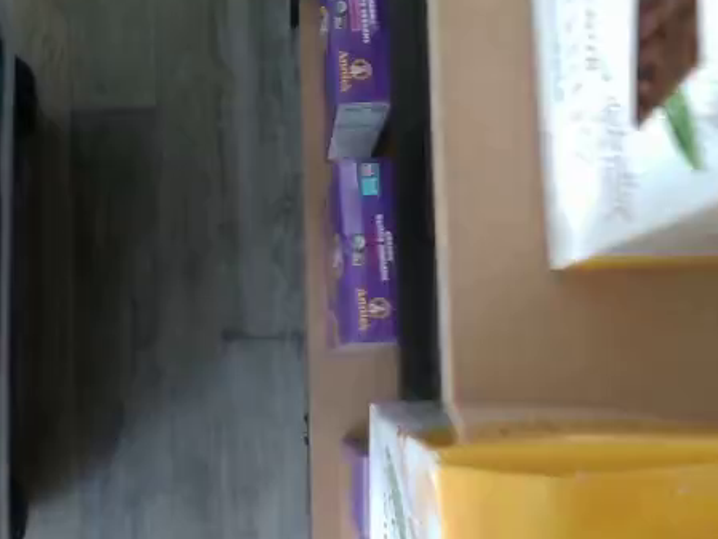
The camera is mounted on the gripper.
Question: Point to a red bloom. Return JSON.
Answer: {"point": null}

Question: What distance separates pixel column 414, row 224 from pixel column 93, row 23? In meters, please. Return JSON.
Answer: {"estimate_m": 0.804}

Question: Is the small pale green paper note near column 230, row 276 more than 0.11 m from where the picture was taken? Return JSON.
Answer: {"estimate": null}

